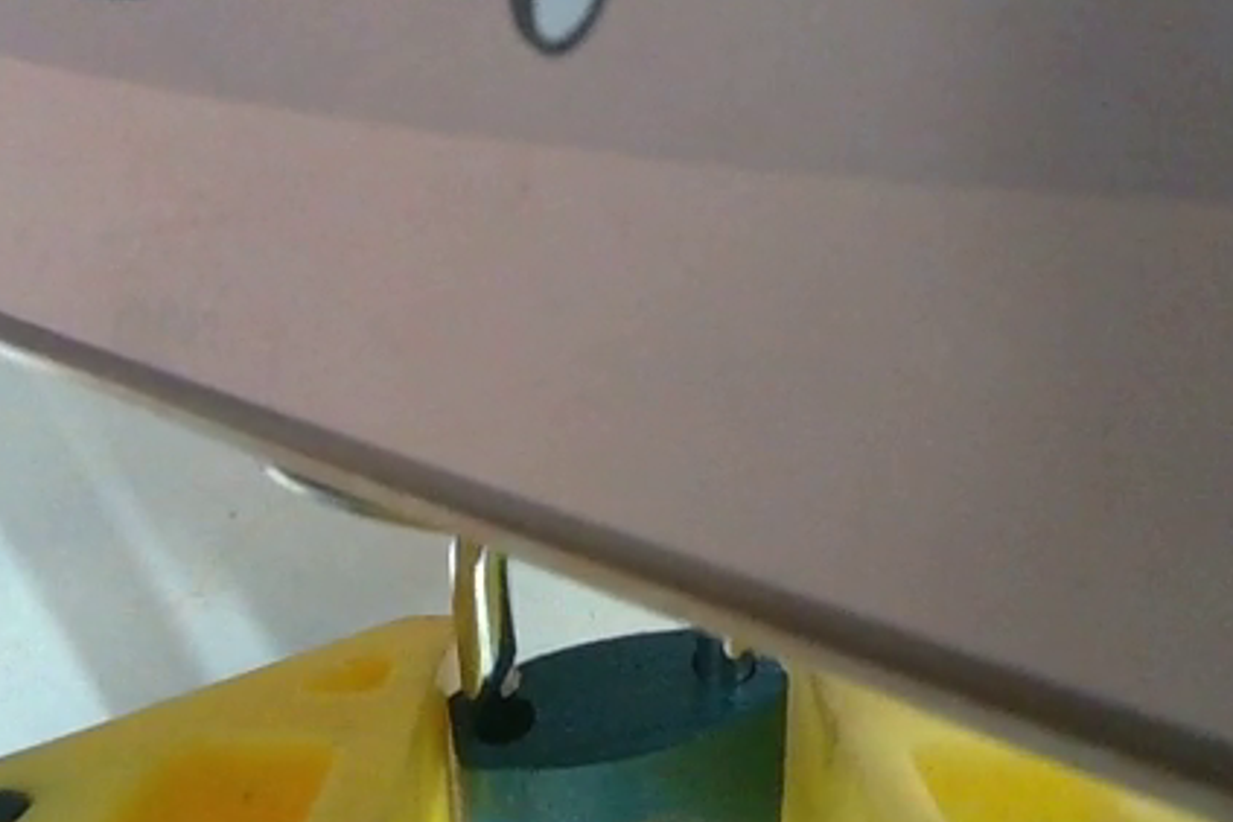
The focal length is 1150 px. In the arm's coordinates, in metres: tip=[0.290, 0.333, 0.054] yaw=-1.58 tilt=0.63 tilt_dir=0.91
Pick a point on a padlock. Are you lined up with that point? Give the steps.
Padlock: at (622, 762)
Spot straight below the gripper: (623, 674)
Offset right in the picture: about 0.008 m
Offset up in the picture: about 0.001 m
Picture right, in the arm's axes = (cos(yaw), sin(yaw)) = (cos(-1.58), sin(-1.58)) = (-0.009, -1.000)
Picture up, in the arm's axes = (-sin(yaw), cos(yaw)) = (1.000, -0.009)
Move = offset right * picture right + offset up * picture up = 0.008 * (-0.009, -1.000) + 0.001 * (1.000, -0.009) = (0.001, -0.008) m
Goal = tip + move = (0.290, 0.333) + (0.001, -0.008) = (0.291, 0.325) m
Distance to move = sqrt(0.001^2 + (-0.008)^2) = 0.008 m
Lined up (within 0.02 m)? 0.008 < 0.02, so yes
